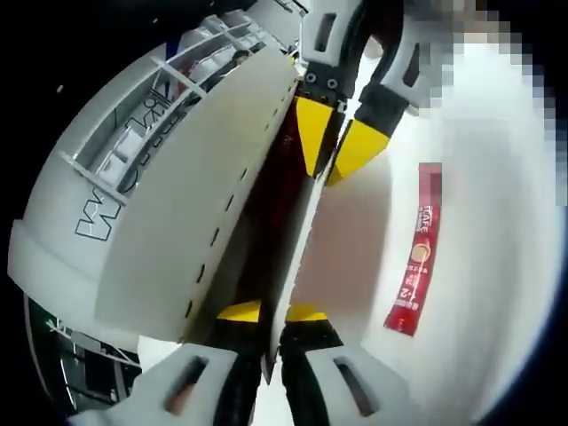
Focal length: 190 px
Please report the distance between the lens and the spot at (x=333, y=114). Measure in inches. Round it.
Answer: That's 3 inches.
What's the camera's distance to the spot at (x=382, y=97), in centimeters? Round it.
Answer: About 6 centimeters.
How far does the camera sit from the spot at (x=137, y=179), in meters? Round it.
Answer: Somewhere near 1.77 meters.
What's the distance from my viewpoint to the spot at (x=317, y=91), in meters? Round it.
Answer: Depth: 0.08 meters.
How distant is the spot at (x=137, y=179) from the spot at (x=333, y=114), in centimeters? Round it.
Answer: I'd say 244 centimeters.
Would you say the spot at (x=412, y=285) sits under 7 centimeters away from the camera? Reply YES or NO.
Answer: NO
